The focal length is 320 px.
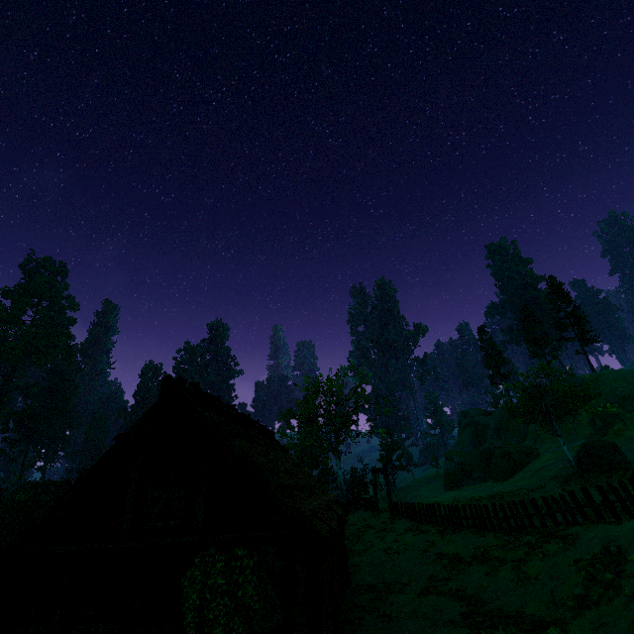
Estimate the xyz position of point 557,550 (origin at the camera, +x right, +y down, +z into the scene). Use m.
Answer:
(9.40, 9.13, 12.41)

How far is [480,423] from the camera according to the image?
186 ft

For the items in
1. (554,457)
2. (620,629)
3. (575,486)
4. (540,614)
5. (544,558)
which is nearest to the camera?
(620,629)

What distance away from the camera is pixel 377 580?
54.6 ft

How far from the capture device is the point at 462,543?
17.0 m

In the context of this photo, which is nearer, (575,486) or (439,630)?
(439,630)

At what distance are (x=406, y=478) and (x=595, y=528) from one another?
76.0 meters

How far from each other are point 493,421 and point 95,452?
8662 cm

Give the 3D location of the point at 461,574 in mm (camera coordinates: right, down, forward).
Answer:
(6703, 11955, 14742)

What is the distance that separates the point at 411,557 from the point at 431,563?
163cm

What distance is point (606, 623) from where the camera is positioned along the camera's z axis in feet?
28.6

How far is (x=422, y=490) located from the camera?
52188 mm

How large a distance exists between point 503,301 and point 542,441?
4413cm

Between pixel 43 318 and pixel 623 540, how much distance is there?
8943cm

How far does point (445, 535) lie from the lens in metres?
18.5

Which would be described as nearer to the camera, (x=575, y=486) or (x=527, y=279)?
(x=575, y=486)

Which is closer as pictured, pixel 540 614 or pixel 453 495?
pixel 540 614

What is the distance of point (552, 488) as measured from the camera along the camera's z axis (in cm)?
2722

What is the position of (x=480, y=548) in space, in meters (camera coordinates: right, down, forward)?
(8.16, 11.52, 15.78)

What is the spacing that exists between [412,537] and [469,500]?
12.0 meters

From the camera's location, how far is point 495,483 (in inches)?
1549

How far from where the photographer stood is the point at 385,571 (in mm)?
17547

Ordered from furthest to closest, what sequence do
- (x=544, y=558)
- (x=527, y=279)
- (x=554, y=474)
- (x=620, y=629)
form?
(x=527, y=279), (x=554, y=474), (x=544, y=558), (x=620, y=629)
